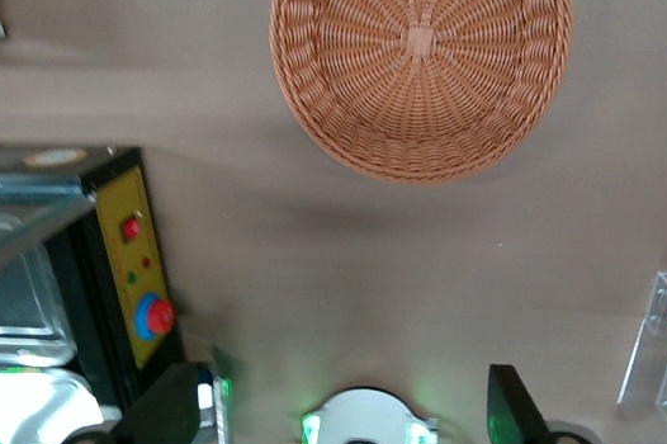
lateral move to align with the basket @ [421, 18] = 5.4 centimetres right
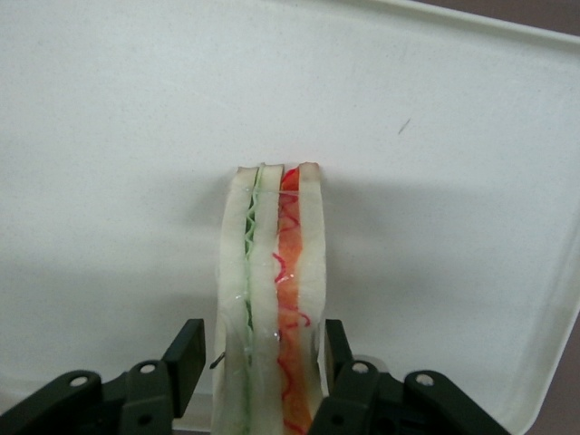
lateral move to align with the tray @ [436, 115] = 9.2 centimetres right
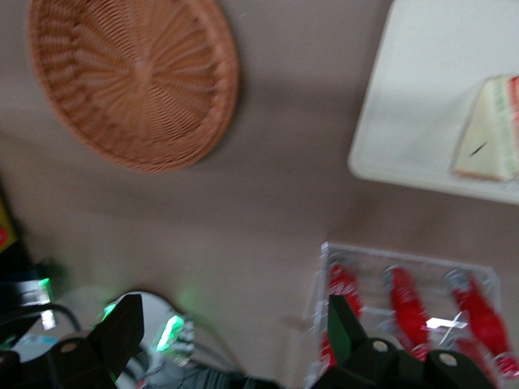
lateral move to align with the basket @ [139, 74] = 16.9 centimetres left
